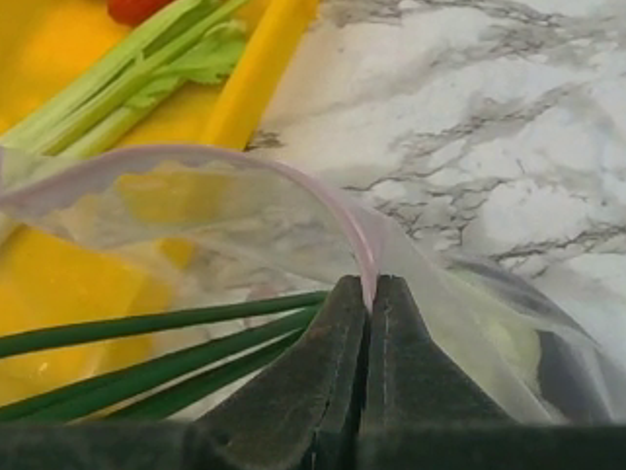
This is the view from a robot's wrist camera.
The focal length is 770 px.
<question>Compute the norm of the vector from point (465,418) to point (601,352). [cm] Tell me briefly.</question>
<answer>It's about 37.1 centimetres.</answer>
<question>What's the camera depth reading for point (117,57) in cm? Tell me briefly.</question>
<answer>Around 54.1 centimetres.</answer>
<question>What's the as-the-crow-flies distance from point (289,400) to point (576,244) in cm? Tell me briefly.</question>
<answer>Close to 39.1 centimetres.</answer>
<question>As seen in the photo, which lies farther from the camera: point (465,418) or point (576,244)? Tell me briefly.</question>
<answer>Point (576,244) sits farther back.</answer>
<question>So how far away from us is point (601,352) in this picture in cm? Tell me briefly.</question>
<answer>Approximately 41.9 centimetres.</answer>
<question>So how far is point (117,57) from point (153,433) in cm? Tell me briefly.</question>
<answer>It's about 53.7 centimetres.</answer>
